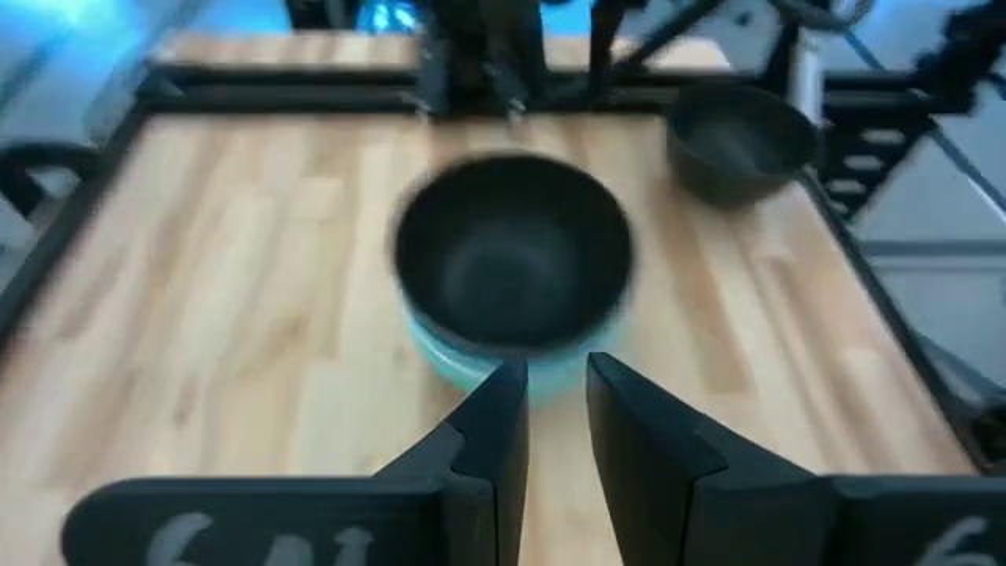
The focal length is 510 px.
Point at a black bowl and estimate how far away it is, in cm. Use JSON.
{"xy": [511, 238], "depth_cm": 36.1}
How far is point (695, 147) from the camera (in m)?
0.544
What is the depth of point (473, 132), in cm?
58.3
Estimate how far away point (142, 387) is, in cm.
37.8
